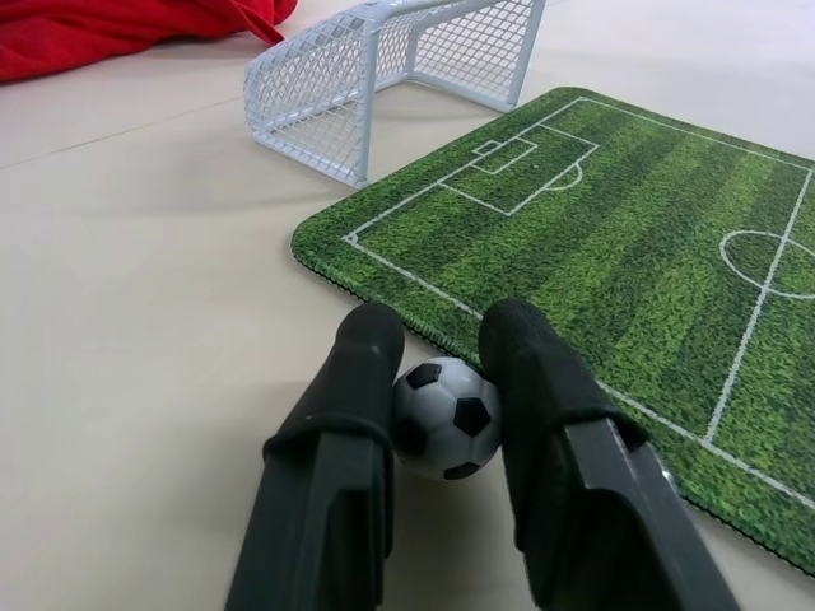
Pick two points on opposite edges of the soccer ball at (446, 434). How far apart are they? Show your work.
Physical size ≈ 2.1 cm
Opposite edges: (446, 357), (446, 479)
Apparent size = 479 − 357 = 122 px
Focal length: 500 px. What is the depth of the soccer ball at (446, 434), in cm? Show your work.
Distance = focal length × physical size / apparent size = 500 × 2.1 / 122 = 8.6 cm
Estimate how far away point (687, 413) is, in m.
0.110
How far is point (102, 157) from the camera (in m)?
0.183
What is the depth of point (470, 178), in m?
0.182
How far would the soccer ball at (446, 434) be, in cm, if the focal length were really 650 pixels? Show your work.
Distance = focal length × physical size / apparent size = 650 × 2.1 / 122 = 11.2 cm
